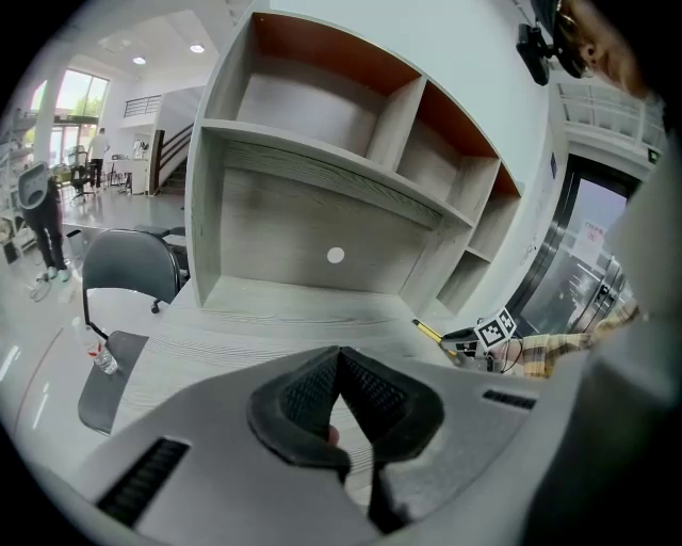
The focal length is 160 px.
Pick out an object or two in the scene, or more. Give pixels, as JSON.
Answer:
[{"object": "bottle", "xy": [104, 360]}]

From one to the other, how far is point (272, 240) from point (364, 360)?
37.7 centimetres

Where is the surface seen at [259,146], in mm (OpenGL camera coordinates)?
(-162, 252, -255)

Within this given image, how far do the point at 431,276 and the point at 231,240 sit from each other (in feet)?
1.925

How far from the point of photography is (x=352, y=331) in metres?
0.374

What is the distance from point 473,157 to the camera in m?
0.341

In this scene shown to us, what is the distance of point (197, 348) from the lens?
20.5 cm

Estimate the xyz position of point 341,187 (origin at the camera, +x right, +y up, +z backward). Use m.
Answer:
(0.003, 0.196, -0.348)

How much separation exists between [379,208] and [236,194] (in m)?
0.358

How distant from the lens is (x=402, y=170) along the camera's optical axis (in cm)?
37.0

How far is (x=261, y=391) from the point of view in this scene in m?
0.048

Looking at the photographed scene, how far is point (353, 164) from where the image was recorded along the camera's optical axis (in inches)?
9.89

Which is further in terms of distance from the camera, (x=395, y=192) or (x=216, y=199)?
(x=395, y=192)

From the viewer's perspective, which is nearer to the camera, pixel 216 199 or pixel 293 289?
pixel 216 199

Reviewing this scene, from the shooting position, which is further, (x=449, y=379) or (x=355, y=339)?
(x=355, y=339)

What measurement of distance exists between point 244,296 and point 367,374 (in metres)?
0.370

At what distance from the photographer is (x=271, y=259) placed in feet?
1.339

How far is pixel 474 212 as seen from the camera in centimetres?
35.5
